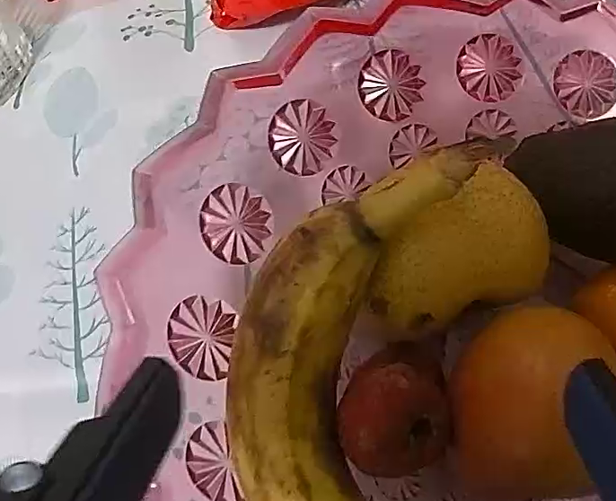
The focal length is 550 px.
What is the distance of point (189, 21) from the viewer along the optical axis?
0.306 metres

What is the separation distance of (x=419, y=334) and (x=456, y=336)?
0.55 inches

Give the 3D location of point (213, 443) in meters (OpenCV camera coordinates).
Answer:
(-0.031, 0.061, 0.166)

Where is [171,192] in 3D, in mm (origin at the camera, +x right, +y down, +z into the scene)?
(-47, -19, 184)

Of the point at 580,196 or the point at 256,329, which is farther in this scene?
the point at 580,196

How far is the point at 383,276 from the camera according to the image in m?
0.165

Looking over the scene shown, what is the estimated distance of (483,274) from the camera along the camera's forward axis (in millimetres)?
163

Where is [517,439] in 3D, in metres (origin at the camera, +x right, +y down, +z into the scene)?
(0.057, 0.053, 0.140)

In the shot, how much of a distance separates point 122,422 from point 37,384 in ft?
0.568

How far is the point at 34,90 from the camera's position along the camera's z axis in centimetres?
30.2

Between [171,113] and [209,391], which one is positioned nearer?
[209,391]

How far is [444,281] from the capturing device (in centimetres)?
16.2

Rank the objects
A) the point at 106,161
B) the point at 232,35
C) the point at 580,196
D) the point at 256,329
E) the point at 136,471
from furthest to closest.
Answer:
the point at 232,35
the point at 106,161
the point at 580,196
the point at 256,329
the point at 136,471

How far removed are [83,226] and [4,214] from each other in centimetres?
5.6

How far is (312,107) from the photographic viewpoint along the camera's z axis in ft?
0.685

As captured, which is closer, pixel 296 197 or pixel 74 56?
pixel 296 197

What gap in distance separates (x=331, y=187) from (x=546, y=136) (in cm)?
8.6

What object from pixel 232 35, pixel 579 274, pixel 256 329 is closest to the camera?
pixel 256 329

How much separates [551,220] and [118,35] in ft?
0.886

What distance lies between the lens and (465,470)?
0.154m

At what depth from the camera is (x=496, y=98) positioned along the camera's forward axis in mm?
218

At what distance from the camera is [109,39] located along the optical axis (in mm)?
310

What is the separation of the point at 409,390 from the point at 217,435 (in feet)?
0.211
